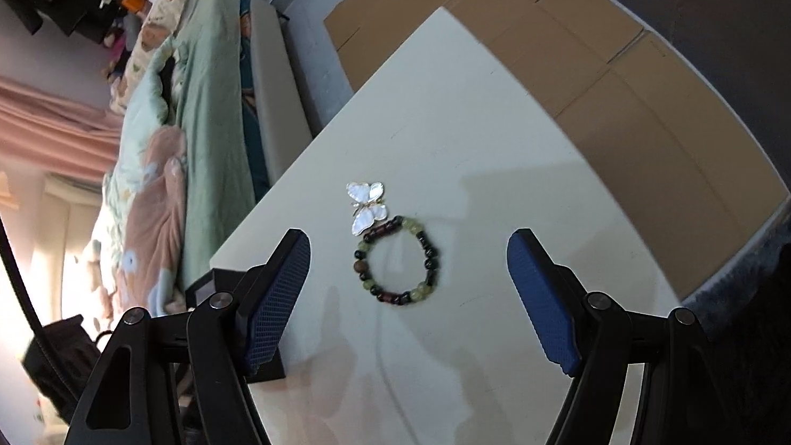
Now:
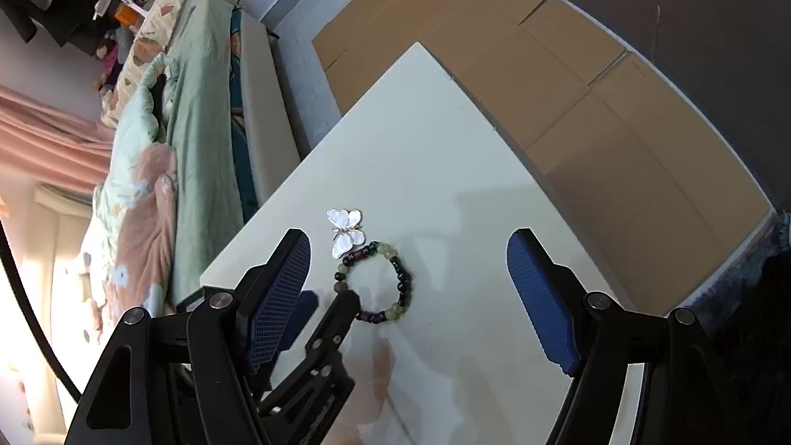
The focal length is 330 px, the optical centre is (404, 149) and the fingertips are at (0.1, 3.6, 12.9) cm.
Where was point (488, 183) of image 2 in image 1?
[519, 153]
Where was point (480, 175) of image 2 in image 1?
[512, 144]
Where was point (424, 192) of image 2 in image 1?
[452, 162]
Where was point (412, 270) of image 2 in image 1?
[439, 246]
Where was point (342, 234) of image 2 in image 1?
[363, 209]
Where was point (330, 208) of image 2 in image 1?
[350, 182]
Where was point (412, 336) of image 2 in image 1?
[434, 320]
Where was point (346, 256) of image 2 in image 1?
[368, 232]
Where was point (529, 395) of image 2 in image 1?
[540, 385]
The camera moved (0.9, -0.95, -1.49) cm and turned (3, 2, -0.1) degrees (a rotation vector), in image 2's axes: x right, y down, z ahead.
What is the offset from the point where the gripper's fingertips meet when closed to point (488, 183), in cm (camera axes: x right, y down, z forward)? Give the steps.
Match in image 1: (519, 153)
Lens distortion: too large to triangulate
Estimated depth ≈ 19.5 cm
Right of the camera ≈ 5.1 cm
Down from the camera ≈ 2.1 cm
From the fingertips = (right, down, depth) - fingertips = (5.1, 2.1, 19.5) - (0.1, 3.6, 12.9) = (5.0, -1.5, 6.6) cm
Would the fingertips close on that exact spot? no
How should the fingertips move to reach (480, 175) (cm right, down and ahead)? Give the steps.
Match in image 1: (512, 144)
Lens distortion: too large to triangulate
Estimated depth ≈ 20.0 cm
Right of the camera = (x - centre x) · depth / focal length = (480 - 404) · 20.0 / 330 = 4.6 cm
Down from the camera = (y - centre y) · depth / focal length = (175 - 149) · 20.0 / 330 = 1.6 cm
From the fingertips = (right, down, depth) - fingertips = (4.6, 1.6, 20.0) - (0.1, 3.6, 12.9) = (4.5, -2.0, 7.1) cm
Would the fingertips close on that exact spot? no
